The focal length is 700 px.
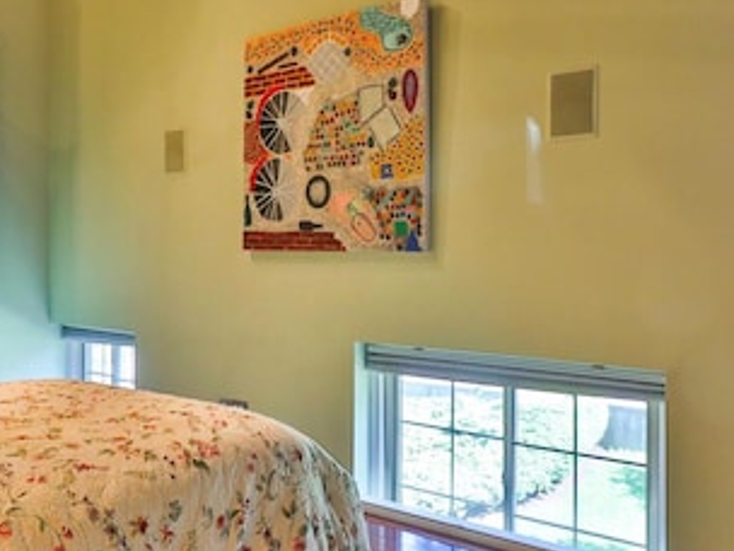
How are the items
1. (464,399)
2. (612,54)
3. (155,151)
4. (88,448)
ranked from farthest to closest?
(155,151)
(464,399)
(612,54)
(88,448)

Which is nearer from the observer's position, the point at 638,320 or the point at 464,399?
the point at 638,320

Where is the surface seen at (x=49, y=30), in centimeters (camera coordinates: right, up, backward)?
(-189, 146, -414)

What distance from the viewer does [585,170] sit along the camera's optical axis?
2.47m

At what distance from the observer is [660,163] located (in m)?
2.34

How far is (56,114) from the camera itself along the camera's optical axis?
4130 millimetres

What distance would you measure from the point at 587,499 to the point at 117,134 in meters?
3.00

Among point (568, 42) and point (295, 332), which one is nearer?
point (568, 42)

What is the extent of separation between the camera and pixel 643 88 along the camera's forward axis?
2357 mm

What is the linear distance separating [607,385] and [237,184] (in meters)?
1.90

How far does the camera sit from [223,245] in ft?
11.3

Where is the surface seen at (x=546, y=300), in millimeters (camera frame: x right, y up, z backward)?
(668, -92, -2586)

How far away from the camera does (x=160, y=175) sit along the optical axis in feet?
12.0

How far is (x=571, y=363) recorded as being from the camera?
2.62 m

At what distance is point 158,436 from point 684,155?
185 cm

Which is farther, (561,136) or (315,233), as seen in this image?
(315,233)

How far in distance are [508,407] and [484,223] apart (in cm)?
76

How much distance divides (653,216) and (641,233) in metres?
0.07

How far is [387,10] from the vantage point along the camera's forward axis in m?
2.81

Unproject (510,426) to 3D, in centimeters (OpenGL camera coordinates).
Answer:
(59, -61, -285)

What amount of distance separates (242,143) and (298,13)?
66cm

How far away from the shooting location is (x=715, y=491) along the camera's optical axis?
233cm

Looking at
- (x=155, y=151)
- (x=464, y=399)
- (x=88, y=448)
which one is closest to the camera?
(x=88, y=448)
